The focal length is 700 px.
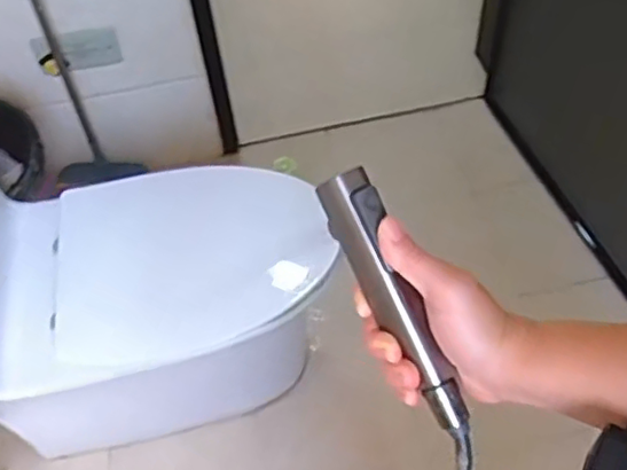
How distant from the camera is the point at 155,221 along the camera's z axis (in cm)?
116.2

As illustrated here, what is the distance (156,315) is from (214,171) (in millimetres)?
268

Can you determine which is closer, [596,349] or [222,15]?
[596,349]

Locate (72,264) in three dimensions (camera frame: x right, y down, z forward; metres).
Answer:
(-0.384, 0.047, 1.096)

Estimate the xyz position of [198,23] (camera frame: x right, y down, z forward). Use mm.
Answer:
(-257, -474, 1543)

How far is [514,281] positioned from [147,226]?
34.07 inches

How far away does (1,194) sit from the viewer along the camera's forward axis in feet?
3.800

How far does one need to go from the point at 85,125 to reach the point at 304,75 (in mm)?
934

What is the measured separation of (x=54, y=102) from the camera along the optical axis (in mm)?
1520

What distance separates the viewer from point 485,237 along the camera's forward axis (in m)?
1.696

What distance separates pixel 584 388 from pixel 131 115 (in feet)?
4.652

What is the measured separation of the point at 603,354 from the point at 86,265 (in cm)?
88.4

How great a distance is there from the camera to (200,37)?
154.9cm

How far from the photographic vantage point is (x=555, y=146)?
1707 millimetres

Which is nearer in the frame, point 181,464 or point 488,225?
point 181,464

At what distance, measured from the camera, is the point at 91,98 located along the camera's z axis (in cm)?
156.0

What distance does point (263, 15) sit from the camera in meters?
2.259

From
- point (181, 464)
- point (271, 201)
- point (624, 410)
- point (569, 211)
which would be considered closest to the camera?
point (624, 410)

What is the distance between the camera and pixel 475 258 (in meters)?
1.673

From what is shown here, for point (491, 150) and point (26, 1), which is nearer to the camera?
point (26, 1)

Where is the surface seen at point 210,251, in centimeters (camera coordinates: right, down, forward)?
(-17.3, 2.8, 116.5)

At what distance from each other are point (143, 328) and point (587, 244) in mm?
1010

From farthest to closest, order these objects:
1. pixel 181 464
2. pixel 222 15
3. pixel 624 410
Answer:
pixel 222 15 > pixel 181 464 > pixel 624 410
